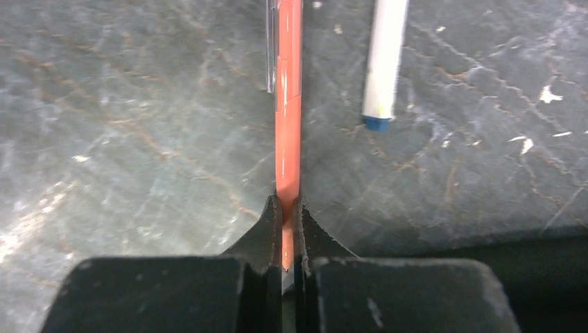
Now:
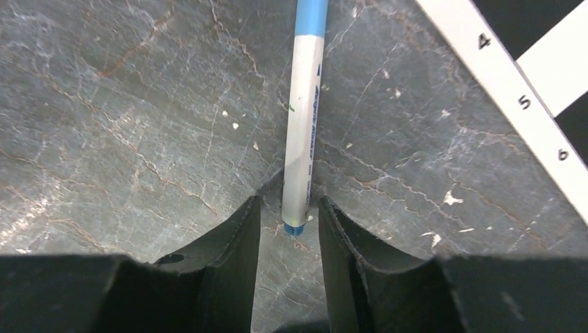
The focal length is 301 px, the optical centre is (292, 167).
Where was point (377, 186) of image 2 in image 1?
[468, 79]
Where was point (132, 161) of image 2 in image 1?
[202, 50]
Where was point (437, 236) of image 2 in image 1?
[528, 142]
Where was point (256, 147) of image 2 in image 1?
[338, 31]
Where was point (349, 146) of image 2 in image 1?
[441, 29]
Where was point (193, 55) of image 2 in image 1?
out of view
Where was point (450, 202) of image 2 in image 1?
[547, 100]
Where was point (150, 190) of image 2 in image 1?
[219, 84]
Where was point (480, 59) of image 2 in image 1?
out of view
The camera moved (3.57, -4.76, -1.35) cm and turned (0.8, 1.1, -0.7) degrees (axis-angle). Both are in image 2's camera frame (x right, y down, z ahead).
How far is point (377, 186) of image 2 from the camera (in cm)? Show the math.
Same point in image 1: (468, 79)
Lens distortion: small
Without the rotation = (468, 79) rotated by (-0.8, -1.1, 0.7) degrees = (461, 87)
Disparity in y = 87 − 186 = -99 px
Pixels from centre = 87 − 167 = -80 px
Depth = (focal length × move down − pixels from centre × move ahead) / disparity = (301 × (-4.76) − (-80) × (-1.35)) / (-99) = (-1432.76 − 108) / (-99) = -1540.76 / (-99) = 15.6 cm
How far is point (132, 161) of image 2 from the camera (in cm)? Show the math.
Same point in image 1: (202, 50)
Lens distortion: small
Without the rotation = (202, 50) rotated by (-0.8, -1.1, 0.7) degrees = (198, 53)
Disparity in y = 53 − 161 = -108 px
Pixels from centre = 53 − 167 = -114 px
Depth = (focal length × move down − pixels from centre × move ahead) / disparity = (301 × (-4.76) − (-114) × (-1.35)) / (-108) = (-1432.76 − 153.9) / (-108) = -1586.66 / (-108) = 14.7 cm
